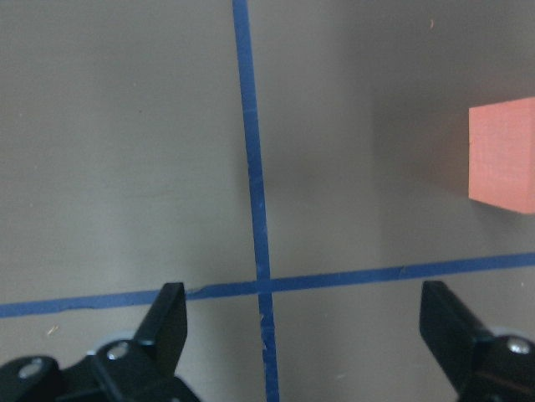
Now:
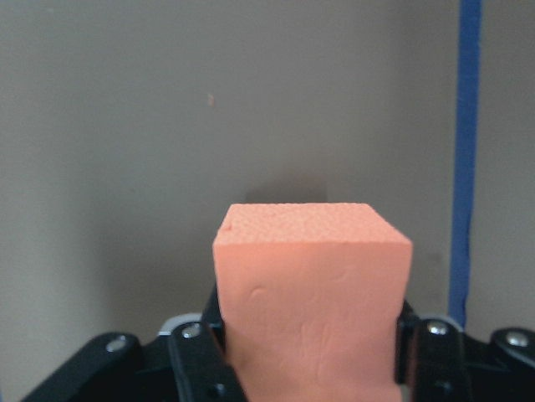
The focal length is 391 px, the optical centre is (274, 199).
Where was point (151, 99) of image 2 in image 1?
[386, 26]
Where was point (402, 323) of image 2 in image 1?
on the gripper
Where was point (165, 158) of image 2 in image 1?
[394, 68]
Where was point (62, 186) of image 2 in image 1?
[323, 92]
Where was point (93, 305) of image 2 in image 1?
[341, 179]
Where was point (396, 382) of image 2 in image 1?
on the gripper
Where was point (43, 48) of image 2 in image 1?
out of view
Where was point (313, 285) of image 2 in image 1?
out of view
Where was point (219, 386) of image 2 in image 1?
on the gripper
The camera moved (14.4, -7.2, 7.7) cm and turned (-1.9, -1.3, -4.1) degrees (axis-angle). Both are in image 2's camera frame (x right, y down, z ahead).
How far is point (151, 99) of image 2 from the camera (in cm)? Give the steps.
In image 1: (386, 26)
Lens distortion: small
Corrected for the turn = (386, 26) rotated by (1.9, 1.3, 4.1) degrees = (410, 18)
Disparity in x = 410 − 151 = 259 px
Pixels from centre = 410 − 274 = 136 px
Depth = (focal length × move right − pixels from centre × move ahead) / disparity = (391 × 14.4 − 136 × 7.7) / 259 = (5630.4 − 1047.2) / 259 = 4583.2 / 259 = 17.7 cm
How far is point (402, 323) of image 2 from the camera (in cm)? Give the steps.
In image 1: it moves with the camera, so can't triangulate
Estimated depth ≈ 11.4 cm
